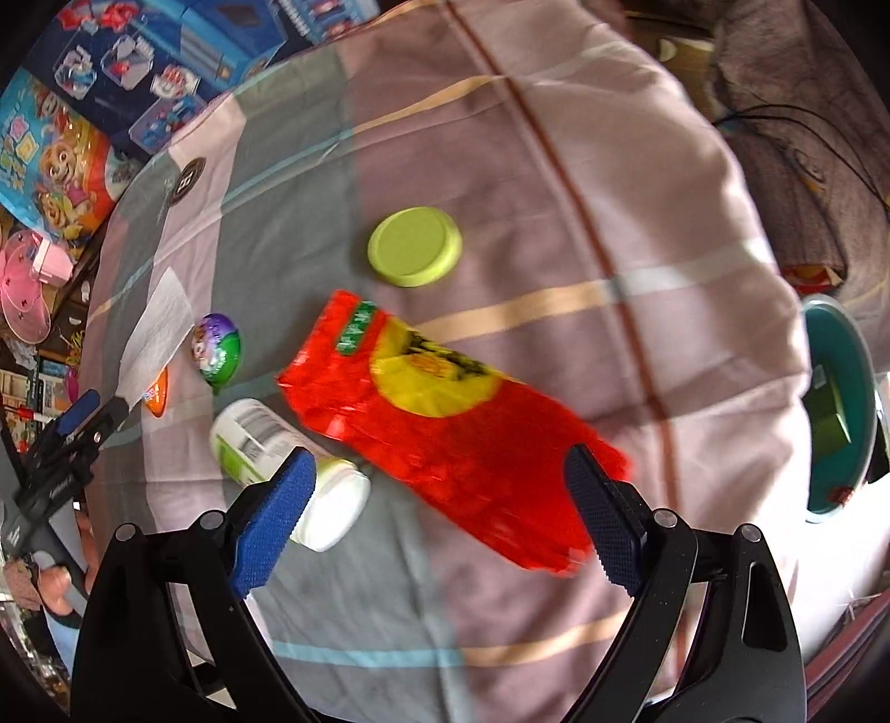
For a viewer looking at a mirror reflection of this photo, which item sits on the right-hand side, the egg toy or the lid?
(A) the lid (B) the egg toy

(B)

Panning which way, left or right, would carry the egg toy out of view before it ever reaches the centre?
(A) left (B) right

(B)

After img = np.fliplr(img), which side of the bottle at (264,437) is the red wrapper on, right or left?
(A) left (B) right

(A)

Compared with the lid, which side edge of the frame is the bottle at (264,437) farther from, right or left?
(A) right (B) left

(A)

